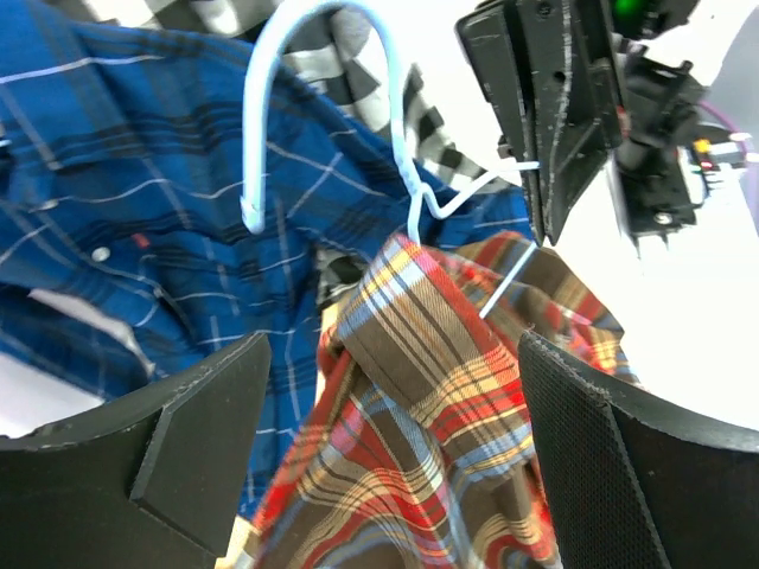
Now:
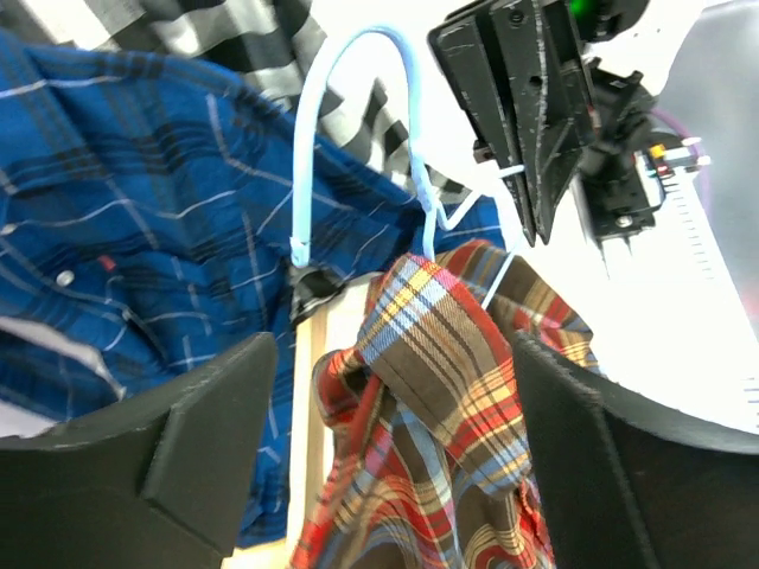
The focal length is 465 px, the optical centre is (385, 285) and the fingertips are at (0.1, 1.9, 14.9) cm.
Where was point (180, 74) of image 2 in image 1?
[220, 53]
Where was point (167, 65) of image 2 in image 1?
[207, 45]
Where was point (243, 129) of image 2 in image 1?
[280, 111]
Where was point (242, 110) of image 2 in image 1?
[279, 92]
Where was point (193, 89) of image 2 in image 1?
[232, 69]
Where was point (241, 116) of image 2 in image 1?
[278, 98]
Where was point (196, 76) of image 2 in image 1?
[235, 56]
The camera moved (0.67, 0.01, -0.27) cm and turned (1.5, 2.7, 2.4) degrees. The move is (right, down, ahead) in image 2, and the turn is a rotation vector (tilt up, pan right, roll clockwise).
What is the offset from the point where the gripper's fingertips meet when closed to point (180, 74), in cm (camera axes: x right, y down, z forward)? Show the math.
In image 1: (220, 53)
Lens distortion: small
Corrected for the turn = (220, 53) rotated by (-1.5, -2.7, -2.4) degrees = (188, 71)
Parallax in x = 188 − 180 = 8 px, too small to triangulate
Estimated depth ≈ 31.0 cm
Right of the camera ≈ -13.8 cm
Down from the camera ≈ -14.3 cm
Offset = (right, down, depth) − fingertips = (-13.8, -14.3, 31.0) − (0.1, 1.9, 14.9) = (-13.9, -16.2, 16.1) cm
If I closed now, would that point be between the fingertips? no
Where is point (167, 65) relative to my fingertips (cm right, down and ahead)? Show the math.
In image 1: (207, 45)
Lens distortion: small
Corrected for the turn = (207, 45) rotated by (-1.5, -2.7, -2.4) degrees = (174, 64)
Parallax in x = 174 − 167 = 7 px, too small to triangulate
Estimated depth ≈ 30.3 cm
Right of the camera ≈ -14.4 cm
Down from the camera ≈ -14.5 cm
Offset = (right, down, depth) − fingertips = (-14.4, -14.5, 30.3) − (0.1, 1.9, 14.9) = (-14.5, -16.4, 15.4) cm
If I closed now, would that point be between the fingertips? no
